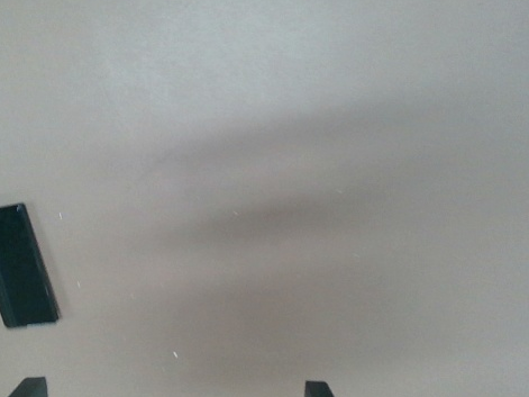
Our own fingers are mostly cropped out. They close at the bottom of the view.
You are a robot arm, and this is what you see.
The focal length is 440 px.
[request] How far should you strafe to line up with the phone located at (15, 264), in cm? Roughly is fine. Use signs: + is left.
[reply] +23
